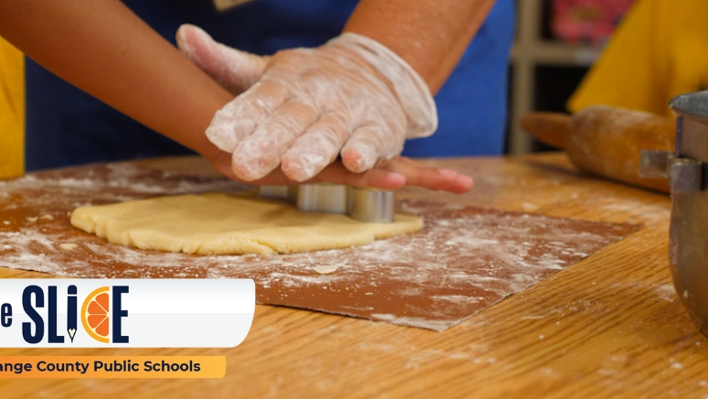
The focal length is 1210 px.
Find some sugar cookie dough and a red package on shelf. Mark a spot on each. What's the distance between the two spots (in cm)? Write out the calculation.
Sugar cookie dough: at (230, 224), depth ≈ 80.6 cm
Red package on shelf: at (592, 2), depth ≈ 193.2 cm
Offset in the image plane ≈ 61.4 cm
Depth offset = 193.2 − 80.6 = 112.6 cm
Straight-line distance = √(offset in the image plane² + depth offset²) = √(61.4² + 112.6²) = 128.3 cm
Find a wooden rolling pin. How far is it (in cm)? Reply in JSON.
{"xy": [607, 139], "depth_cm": 102.1}
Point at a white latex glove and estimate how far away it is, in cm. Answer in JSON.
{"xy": [311, 105], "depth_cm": 84.7}
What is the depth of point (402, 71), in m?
0.90
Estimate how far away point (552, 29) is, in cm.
201.3
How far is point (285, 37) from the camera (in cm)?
114.5
